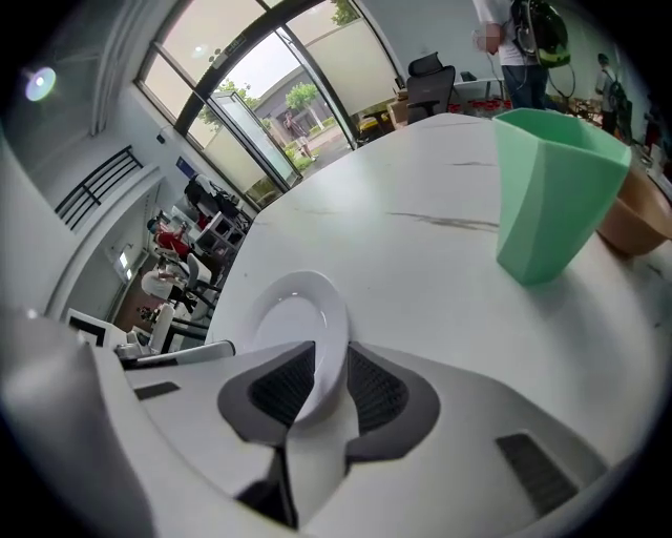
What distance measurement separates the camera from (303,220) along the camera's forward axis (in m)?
0.289

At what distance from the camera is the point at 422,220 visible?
0.485 ft

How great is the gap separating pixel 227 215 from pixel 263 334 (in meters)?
3.253

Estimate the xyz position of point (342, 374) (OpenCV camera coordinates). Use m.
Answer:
(0.007, 0.082, 0.103)

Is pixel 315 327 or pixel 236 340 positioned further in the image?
pixel 236 340

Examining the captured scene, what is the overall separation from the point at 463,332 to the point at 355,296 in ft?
0.290

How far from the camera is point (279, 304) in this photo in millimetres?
183

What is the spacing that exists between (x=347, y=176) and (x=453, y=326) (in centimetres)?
32.5

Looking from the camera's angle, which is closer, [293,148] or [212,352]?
[212,352]

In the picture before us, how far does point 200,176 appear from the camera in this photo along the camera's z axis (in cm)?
214.6

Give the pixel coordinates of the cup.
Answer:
(552,193)

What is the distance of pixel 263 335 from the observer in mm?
172

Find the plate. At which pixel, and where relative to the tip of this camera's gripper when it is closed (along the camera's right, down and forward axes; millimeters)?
(300, 314), offset (-27, 0, 53)

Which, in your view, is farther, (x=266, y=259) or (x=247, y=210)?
(x=247, y=210)

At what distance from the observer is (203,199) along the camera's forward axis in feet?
7.777

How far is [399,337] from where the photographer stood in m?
0.101

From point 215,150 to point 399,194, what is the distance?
3762 millimetres

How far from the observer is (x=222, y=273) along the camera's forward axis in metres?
2.769

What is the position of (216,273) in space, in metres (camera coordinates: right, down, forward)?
(-2.429, 0.196, 2.863)
